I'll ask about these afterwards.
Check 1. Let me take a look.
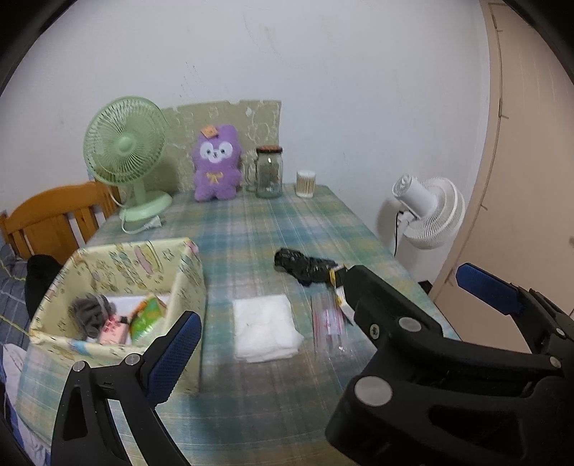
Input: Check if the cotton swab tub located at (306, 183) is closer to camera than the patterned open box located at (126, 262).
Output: no
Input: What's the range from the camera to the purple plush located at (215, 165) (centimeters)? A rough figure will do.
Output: 54 cm
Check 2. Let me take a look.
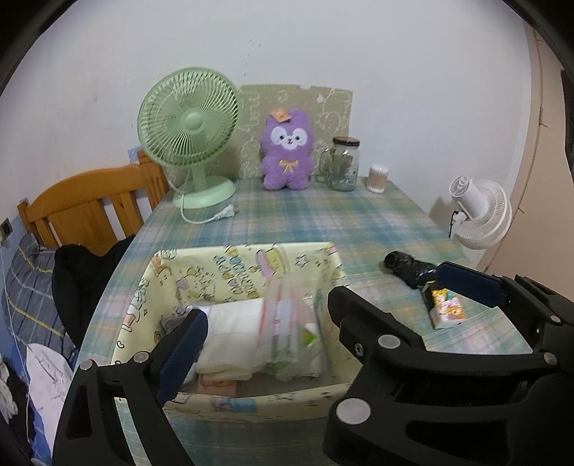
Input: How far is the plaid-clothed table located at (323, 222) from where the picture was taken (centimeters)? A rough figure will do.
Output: 44 cm
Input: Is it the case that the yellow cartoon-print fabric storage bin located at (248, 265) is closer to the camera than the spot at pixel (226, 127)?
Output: yes
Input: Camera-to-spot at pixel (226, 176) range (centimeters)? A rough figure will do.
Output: 62 cm
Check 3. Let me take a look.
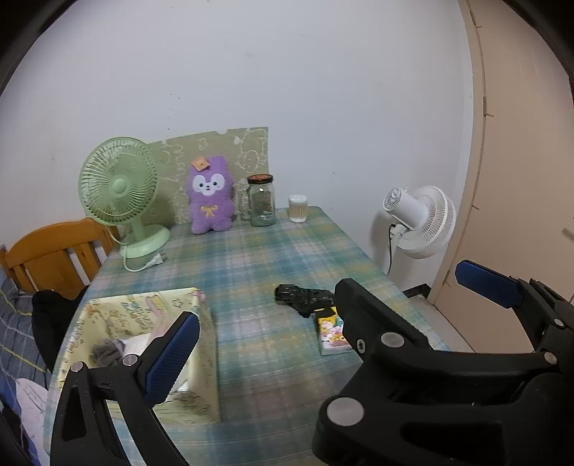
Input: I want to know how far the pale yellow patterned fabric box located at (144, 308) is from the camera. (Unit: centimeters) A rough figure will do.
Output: 25 cm
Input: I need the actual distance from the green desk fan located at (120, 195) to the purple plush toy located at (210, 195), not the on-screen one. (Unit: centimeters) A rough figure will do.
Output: 25 cm
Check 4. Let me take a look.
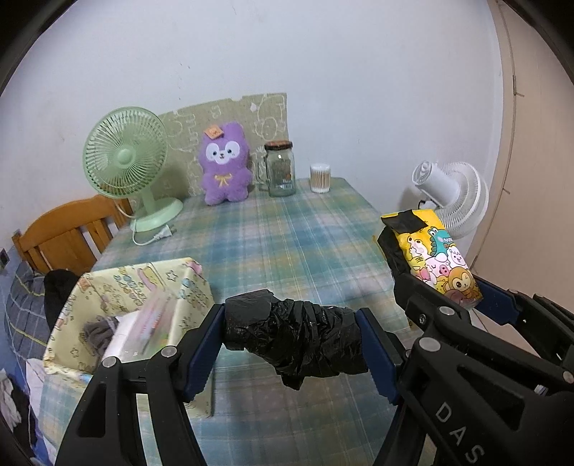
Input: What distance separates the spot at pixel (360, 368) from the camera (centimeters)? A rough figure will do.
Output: 11 cm
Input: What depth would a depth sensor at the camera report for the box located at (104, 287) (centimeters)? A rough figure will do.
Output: 23 cm
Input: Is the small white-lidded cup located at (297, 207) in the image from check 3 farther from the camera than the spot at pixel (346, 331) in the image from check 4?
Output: yes
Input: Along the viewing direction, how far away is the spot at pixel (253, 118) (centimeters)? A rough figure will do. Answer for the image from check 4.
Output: 54 cm
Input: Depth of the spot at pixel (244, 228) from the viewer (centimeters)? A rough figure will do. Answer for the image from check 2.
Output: 42 cm
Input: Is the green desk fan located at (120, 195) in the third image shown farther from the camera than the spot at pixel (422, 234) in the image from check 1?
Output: no
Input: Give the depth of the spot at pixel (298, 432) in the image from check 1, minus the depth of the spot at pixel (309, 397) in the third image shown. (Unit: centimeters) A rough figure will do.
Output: -7 cm
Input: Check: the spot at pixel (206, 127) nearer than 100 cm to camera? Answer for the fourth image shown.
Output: yes
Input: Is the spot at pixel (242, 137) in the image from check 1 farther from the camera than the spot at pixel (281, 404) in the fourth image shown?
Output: yes
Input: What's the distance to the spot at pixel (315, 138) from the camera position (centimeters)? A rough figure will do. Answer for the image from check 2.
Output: 58 cm
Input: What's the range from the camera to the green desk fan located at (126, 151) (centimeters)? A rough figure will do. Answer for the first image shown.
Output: 35 cm
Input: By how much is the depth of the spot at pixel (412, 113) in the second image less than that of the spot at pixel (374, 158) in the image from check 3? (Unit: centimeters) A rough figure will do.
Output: 21 cm
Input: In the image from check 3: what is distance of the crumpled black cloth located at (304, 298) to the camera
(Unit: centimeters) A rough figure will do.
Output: 35 cm
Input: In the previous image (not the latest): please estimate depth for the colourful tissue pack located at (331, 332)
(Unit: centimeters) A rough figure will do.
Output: 30 cm
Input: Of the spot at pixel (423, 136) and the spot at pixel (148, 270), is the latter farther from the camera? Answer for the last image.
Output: no
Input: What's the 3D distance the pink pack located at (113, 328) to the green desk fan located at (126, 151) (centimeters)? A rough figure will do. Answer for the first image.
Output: 37 cm
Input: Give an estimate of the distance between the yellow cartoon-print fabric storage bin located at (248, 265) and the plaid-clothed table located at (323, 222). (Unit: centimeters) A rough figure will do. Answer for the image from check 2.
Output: 25 cm
